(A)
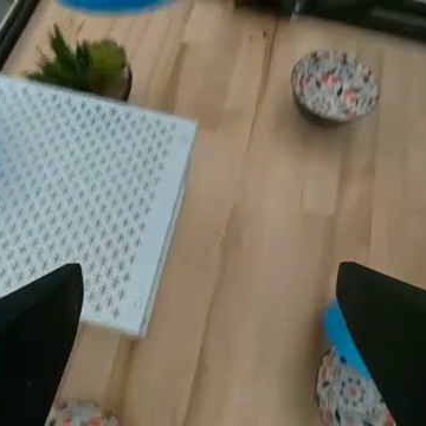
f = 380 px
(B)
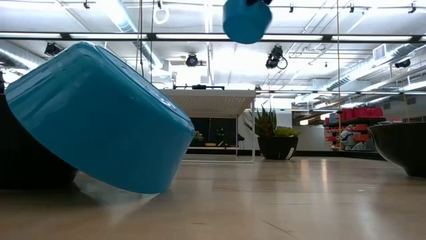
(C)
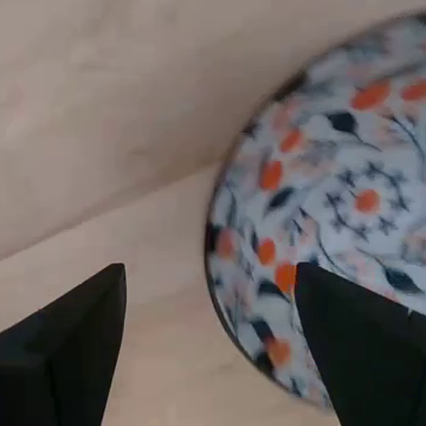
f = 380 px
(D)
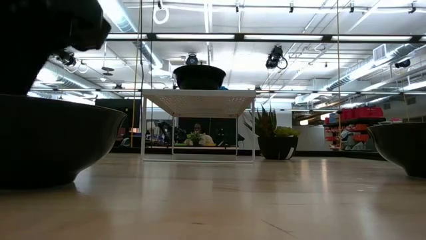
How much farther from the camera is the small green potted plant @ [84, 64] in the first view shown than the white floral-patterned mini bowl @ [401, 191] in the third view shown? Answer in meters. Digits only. 0.320
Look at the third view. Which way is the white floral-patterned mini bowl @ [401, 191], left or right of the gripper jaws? right
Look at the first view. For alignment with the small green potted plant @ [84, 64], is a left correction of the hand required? yes
